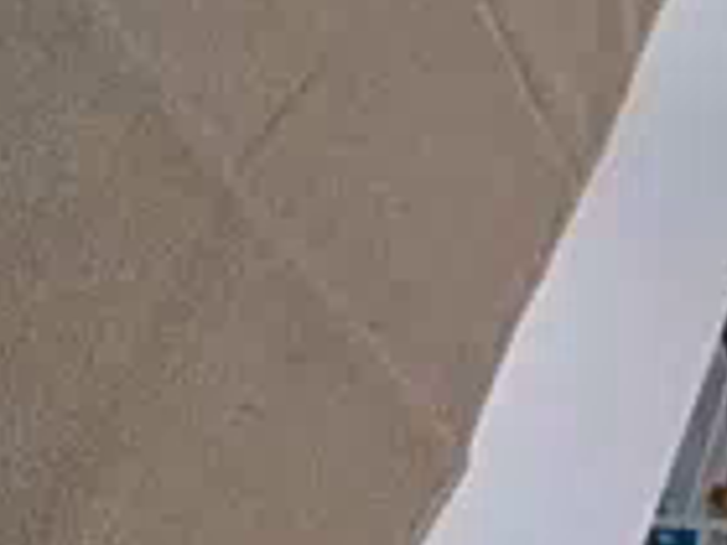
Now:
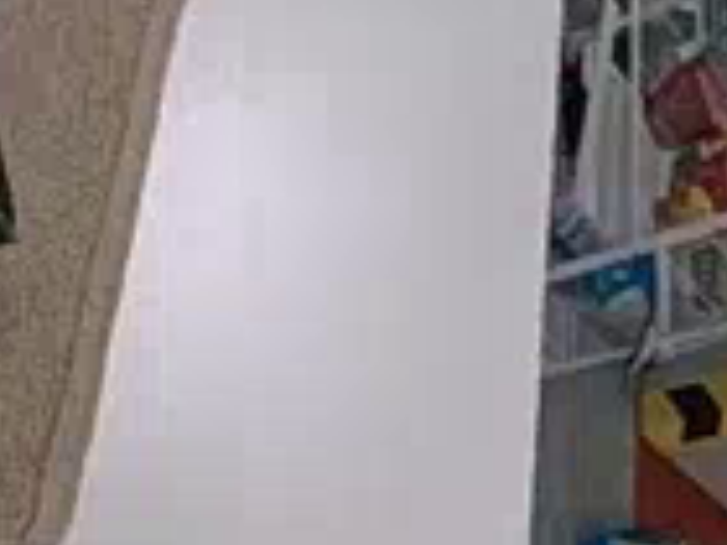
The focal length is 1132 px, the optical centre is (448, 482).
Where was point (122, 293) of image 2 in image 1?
out of view
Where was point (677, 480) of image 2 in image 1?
out of view
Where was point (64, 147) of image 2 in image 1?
out of view
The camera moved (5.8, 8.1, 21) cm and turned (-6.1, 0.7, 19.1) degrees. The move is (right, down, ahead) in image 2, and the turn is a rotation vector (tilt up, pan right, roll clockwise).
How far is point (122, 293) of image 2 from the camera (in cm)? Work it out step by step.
Match in image 1: out of view, so can't triangulate
Depth ≈ 27.7 cm
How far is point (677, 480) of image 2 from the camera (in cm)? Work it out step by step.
Match in image 1: out of view, so can't triangulate
Depth ≈ 247.8 cm
